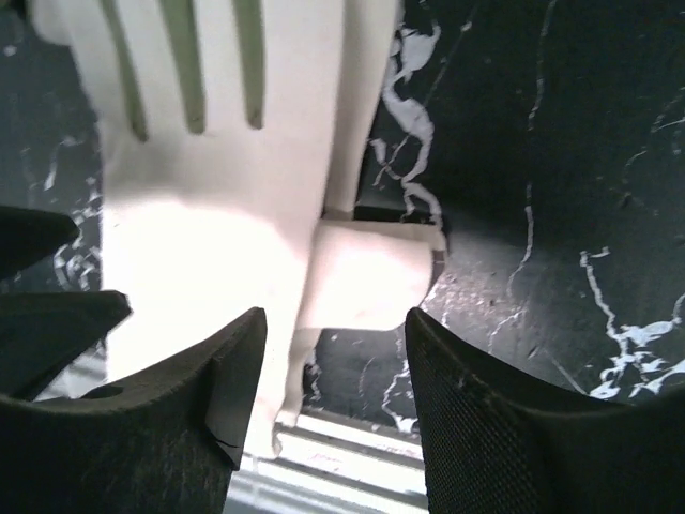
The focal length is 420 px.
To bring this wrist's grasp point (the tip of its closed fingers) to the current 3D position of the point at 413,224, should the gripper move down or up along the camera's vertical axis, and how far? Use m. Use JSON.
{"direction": "up", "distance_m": 0.038}

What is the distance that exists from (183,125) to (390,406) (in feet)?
0.615

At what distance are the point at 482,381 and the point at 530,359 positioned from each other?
0.476 feet

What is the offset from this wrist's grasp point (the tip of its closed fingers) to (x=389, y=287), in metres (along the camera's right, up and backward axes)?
(0.024, 0.007, -0.048)

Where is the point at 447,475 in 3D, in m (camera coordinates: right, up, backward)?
(0.023, -0.048, -0.093)

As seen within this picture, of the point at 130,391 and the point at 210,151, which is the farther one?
the point at 210,151

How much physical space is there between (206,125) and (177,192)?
1.55 inches

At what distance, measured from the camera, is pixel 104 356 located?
0.983ft

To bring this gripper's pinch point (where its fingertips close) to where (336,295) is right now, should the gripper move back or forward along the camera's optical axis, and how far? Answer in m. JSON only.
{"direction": "forward", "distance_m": 0.054}

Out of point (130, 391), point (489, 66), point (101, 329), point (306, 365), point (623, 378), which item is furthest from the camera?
point (306, 365)

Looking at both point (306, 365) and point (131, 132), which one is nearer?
point (131, 132)

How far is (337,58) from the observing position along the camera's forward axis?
0.175 metres

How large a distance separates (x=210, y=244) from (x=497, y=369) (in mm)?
174

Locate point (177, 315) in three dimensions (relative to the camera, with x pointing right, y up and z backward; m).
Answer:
(-0.098, -0.032, -0.247)

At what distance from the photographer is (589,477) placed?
0.154 ft

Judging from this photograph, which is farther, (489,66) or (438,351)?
(489,66)

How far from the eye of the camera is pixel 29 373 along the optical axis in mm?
138

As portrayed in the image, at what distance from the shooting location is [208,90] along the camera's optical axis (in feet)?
0.646

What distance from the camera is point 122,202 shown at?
0.754 ft

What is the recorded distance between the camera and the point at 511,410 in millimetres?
60

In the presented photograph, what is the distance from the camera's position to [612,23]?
15.6 cm

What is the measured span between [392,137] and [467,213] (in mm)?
49

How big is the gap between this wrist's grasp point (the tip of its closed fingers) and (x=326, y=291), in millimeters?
56

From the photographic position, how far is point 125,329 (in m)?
0.255

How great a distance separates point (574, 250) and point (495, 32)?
0.098 meters

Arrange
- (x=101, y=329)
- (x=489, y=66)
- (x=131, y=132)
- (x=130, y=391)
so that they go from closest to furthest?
(x=130, y=391) → (x=101, y=329) → (x=489, y=66) → (x=131, y=132)

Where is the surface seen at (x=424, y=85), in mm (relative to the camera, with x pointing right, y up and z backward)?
(35, 77, -182)
